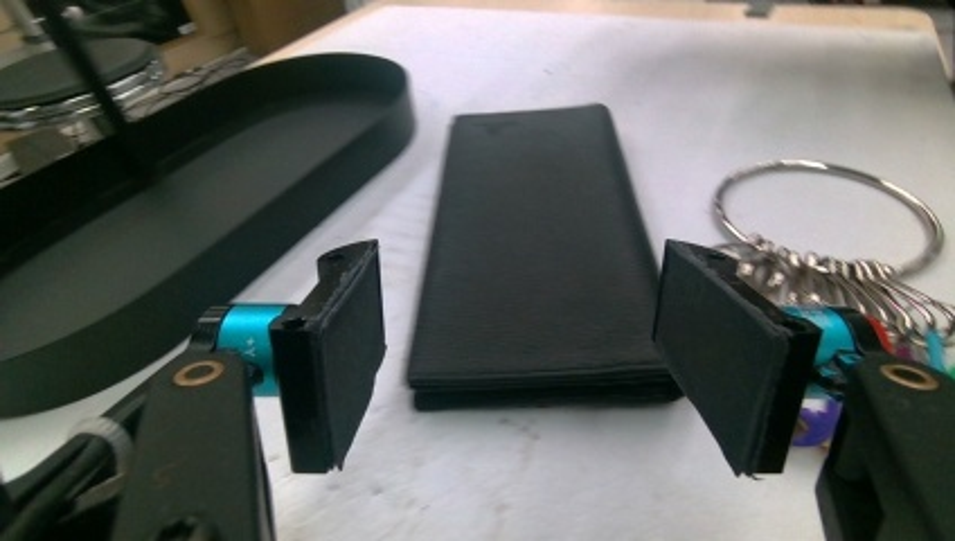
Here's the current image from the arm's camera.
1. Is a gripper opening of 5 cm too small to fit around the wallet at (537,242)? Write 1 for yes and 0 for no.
1
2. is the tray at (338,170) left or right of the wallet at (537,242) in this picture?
Left
